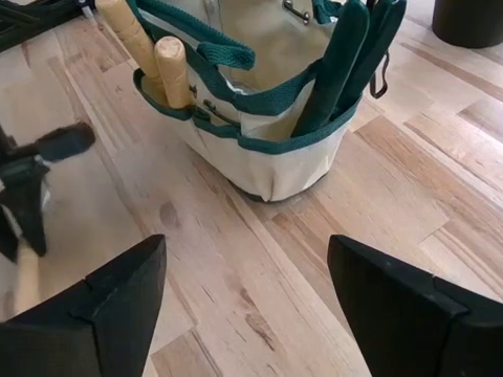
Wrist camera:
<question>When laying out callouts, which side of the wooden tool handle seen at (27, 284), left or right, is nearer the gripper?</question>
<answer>Right</answer>
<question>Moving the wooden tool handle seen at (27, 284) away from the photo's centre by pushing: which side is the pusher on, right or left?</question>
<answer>Right</answer>
